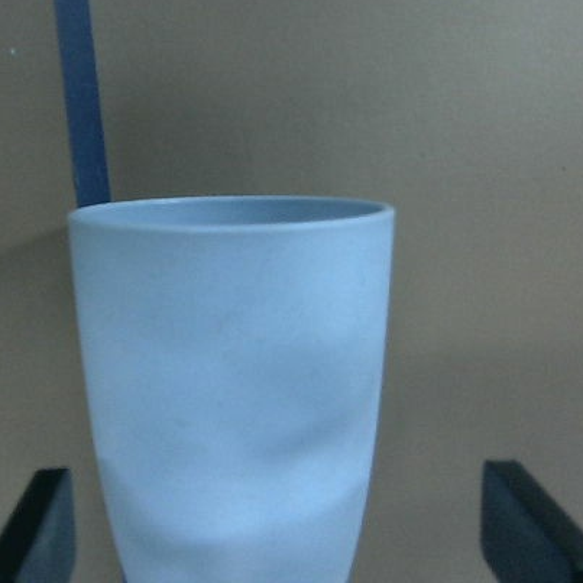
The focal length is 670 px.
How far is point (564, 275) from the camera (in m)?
0.23
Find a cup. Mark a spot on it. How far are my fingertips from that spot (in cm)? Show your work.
Where the fingertips would meet: at (272, 479), depth ≈ 16.0 cm
Cup: at (235, 311), depth ≈ 14.3 cm
Ahead = object depth - fingertip depth = 14.3 - 16.0 = -1.7 cm
Right of the fingertips ≈ -0.9 cm
Down from the fingertips ≈ -4.2 cm
Straight-line distance = sqrt(ahead^2 + right^2 + down^2) = sqrt((-1.7)^2 + (-0.9)^2 + (-4.2)^2) = 4.6 cm
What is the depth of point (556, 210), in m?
0.23
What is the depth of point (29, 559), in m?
0.11
